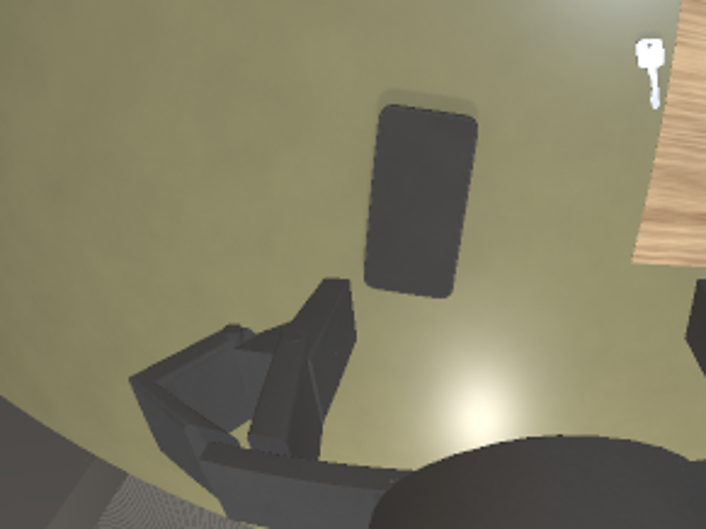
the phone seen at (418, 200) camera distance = 37.4 centimeters
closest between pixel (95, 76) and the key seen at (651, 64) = the key seen at (651, 64)
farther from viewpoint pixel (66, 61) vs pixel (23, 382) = pixel (23, 382)
